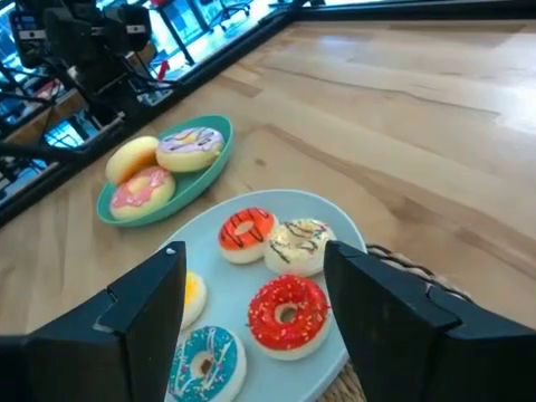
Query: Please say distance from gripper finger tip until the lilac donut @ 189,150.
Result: 12.3 in.
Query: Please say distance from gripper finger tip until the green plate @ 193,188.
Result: 10.7 in.
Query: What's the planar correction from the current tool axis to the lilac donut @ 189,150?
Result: 2.2 in left, then 1.4 in down.
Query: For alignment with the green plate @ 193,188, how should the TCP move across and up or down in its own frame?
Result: 1.8 in left, then 2.6 in down.
